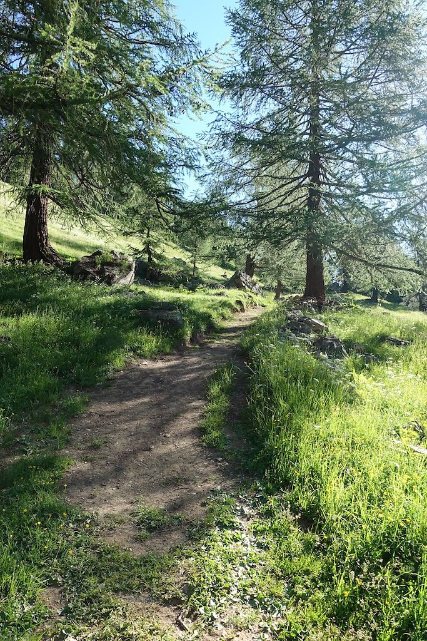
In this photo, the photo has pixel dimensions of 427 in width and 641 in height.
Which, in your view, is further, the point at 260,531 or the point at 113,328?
the point at 113,328

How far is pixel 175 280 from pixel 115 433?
1681 centimetres

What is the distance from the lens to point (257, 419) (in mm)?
5449

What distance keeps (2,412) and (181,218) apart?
21.1 feet

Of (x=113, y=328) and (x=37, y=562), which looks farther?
(x=113, y=328)

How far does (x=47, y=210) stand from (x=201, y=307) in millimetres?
6695

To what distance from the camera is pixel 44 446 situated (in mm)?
4793

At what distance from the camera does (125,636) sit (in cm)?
254

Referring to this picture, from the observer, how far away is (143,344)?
28.5 feet

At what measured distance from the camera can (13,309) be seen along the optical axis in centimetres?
796

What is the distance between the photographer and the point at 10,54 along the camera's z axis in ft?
20.7

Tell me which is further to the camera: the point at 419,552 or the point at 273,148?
the point at 273,148

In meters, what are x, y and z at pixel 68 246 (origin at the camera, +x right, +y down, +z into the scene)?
(-8.35, -4.23, 20.62)

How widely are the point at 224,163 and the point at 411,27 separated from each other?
700 centimetres

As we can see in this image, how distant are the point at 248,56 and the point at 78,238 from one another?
55.0 ft

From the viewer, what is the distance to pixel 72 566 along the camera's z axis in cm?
310

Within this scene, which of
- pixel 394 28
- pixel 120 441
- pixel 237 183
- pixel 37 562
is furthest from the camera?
pixel 237 183

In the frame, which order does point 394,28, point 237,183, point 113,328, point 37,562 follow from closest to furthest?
1. point 37,562
2. point 113,328
3. point 394,28
4. point 237,183

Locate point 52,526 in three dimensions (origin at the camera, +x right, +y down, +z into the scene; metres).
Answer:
(-1.58, 2.01, 3.50)

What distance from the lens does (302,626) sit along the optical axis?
2602 mm

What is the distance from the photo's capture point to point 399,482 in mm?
3561

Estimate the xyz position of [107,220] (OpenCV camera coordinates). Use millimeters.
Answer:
(-2929, -2766, 9875)

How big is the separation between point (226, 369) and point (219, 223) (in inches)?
270
